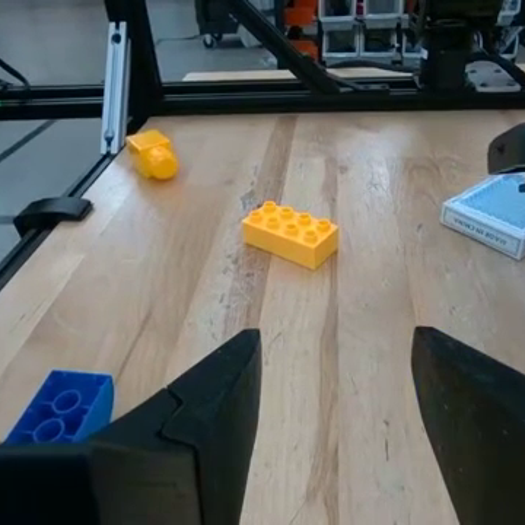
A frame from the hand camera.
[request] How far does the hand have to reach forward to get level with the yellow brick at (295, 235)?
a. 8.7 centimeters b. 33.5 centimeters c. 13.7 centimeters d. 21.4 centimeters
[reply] d
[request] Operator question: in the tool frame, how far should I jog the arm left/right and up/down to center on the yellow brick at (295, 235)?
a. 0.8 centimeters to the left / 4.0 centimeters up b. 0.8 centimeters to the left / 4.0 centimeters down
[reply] b
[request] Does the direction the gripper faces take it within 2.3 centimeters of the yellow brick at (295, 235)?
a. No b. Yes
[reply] a
